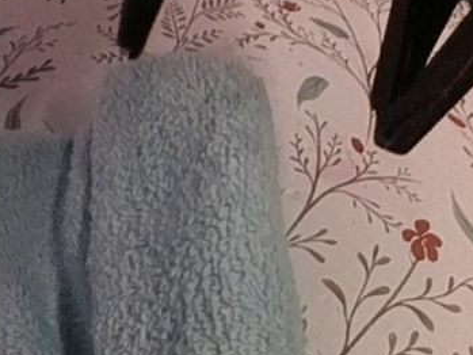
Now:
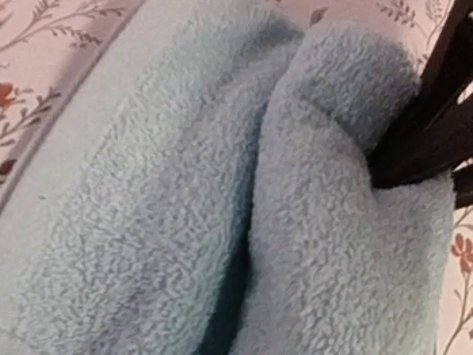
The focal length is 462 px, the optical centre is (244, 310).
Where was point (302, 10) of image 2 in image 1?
out of view
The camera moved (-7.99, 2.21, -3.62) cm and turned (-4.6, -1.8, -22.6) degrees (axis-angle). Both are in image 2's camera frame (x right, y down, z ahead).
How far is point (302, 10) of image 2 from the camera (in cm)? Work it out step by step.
Same point in image 1: out of view, so can't triangulate
Estimated depth ~ 18.1 cm
